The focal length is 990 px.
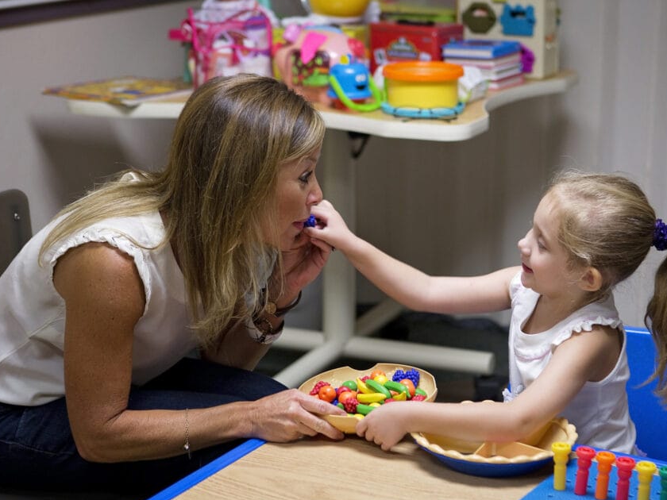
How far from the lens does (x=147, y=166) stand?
10.5 ft

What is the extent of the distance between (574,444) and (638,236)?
0.31m

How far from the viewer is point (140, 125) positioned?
317 cm

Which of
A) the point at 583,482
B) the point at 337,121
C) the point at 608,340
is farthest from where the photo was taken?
the point at 337,121

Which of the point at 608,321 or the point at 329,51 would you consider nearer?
the point at 608,321

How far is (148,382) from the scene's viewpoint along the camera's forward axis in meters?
1.65

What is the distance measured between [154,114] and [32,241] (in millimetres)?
1033

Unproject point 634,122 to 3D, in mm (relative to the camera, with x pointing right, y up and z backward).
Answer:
(917, 388, -3003)

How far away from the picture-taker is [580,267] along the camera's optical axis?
136cm

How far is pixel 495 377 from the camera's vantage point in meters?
2.83

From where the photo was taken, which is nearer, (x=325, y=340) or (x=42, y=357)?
(x=42, y=357)

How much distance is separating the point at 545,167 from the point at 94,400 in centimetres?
213

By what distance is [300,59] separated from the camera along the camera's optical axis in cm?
259

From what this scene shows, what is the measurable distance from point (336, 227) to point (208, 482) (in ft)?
1.87

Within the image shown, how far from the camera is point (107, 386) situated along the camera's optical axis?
1363 mm

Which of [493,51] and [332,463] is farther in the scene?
[493,51]

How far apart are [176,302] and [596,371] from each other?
618mm

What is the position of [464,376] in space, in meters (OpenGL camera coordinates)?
(0.40, -0.38, -2.99)

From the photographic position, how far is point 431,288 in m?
1.67

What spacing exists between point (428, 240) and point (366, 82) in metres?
1.07

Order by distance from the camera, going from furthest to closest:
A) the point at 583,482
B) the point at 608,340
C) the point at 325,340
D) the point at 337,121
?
the point at 325,340
the point at 337,121
the point at 608,340
the point at 583,482

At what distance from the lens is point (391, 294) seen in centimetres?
170

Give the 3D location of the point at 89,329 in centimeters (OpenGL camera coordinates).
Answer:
(-33, -11, -134)
